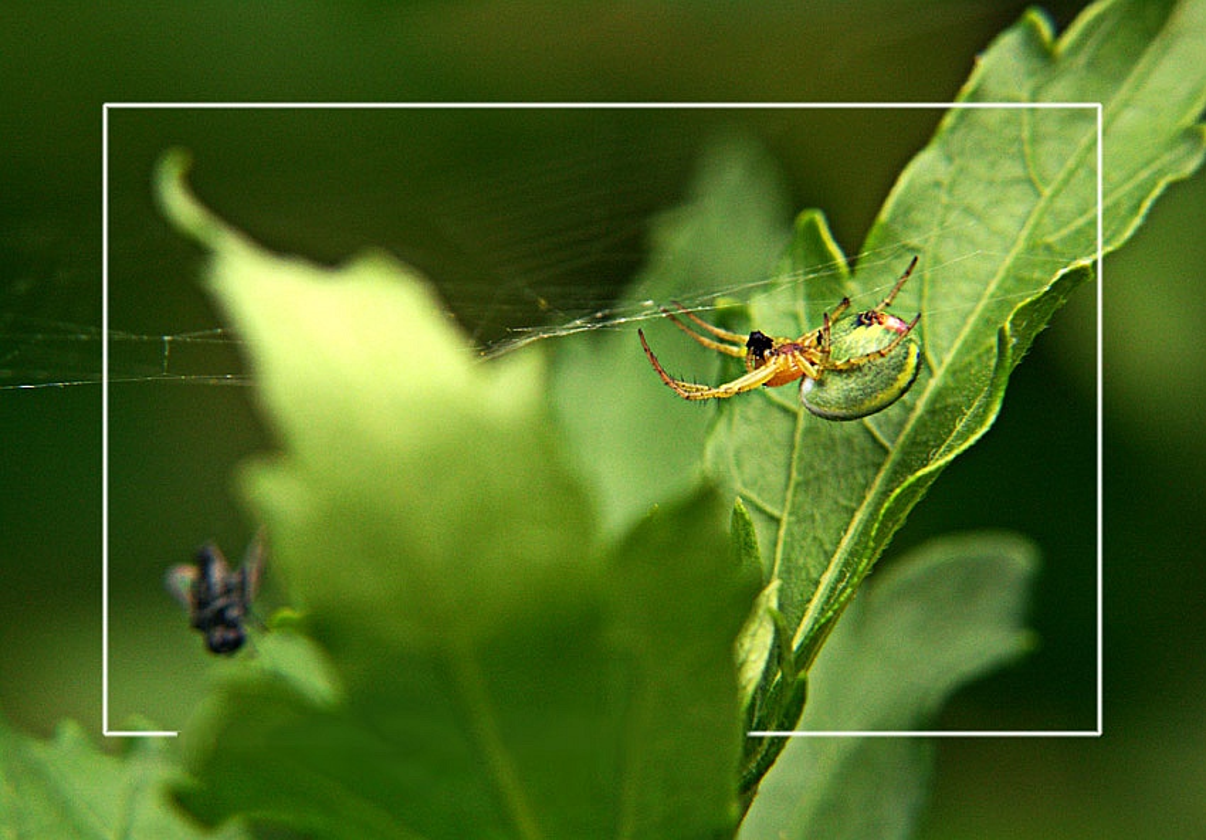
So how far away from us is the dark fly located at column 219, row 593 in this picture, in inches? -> About 3.0 inches.
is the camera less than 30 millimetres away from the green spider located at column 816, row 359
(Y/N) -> N.
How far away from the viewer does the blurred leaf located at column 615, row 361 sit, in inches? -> About 3.4 inches.
